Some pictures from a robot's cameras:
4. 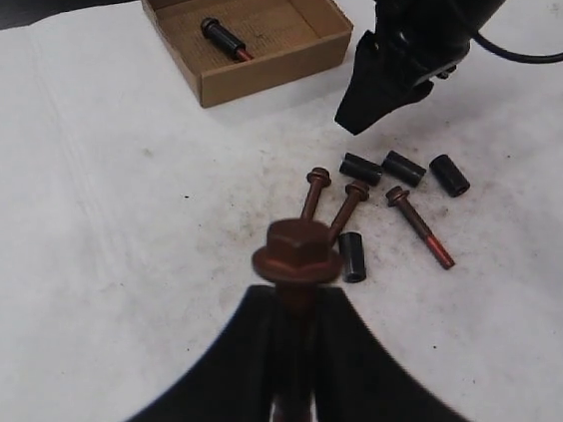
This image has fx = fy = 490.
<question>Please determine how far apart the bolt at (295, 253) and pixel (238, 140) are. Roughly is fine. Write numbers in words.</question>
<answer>Three hundred thirty-two millimetres.</answer>
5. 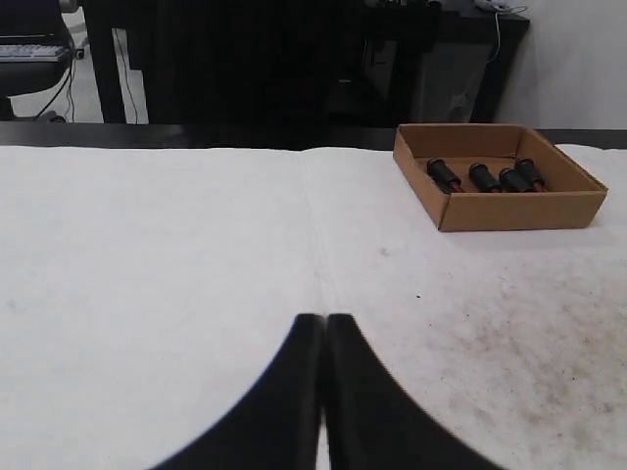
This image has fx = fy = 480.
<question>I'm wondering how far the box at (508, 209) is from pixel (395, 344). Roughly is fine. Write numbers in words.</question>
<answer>One hundred eighty-seven millimetres.</answer>
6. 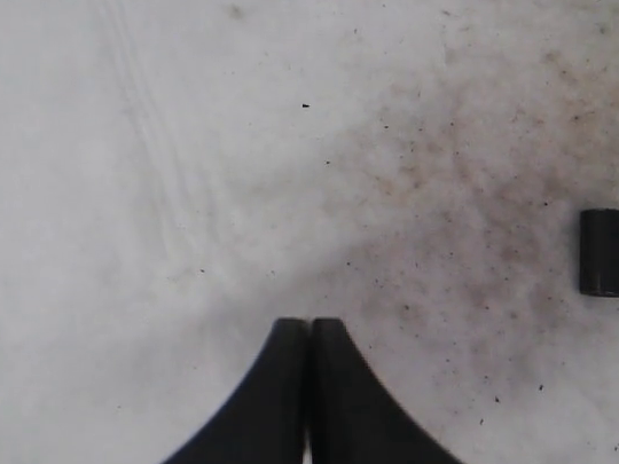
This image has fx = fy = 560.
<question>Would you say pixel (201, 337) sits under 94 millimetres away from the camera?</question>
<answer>Nope.</answer>
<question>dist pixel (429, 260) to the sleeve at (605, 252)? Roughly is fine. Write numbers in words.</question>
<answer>Sixty-seven millimetres.</answer>
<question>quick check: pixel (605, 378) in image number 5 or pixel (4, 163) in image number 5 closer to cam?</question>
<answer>Pixel (605, 378) in image number 5.</answer>
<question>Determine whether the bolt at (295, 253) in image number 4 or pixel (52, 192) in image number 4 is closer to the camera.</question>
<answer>The bolt at (295, 253) in image number 4.</answer>
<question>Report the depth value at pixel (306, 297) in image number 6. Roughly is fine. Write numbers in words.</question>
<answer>Two hundred thirty-seven millimetres.</answer>
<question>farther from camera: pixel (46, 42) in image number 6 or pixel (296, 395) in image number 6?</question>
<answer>Pixel (46, 42) in image number 6.</answer>
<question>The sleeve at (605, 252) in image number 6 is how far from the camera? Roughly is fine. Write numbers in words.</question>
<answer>Two hundred twenty-seven millimetres.</answer>
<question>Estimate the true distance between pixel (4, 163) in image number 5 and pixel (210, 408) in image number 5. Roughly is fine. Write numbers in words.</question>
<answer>Three hundred fifty-five millimetres.</answer>
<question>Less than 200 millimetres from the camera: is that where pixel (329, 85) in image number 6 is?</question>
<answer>Nope.</answer>
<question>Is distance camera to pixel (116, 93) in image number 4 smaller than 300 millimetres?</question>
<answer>Nope.</answer>
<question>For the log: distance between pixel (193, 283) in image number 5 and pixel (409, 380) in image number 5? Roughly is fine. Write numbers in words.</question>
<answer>One hundred sixty-five millimetres.</answer>
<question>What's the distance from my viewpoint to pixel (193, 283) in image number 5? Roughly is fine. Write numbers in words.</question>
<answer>Three hundred fifty-five millimetres.</answer>
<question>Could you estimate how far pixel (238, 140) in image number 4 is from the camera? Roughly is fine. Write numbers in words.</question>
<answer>Four hundred twenty-two millimetres.</answer>
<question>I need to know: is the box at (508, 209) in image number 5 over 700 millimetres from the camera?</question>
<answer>Nope.</answer>
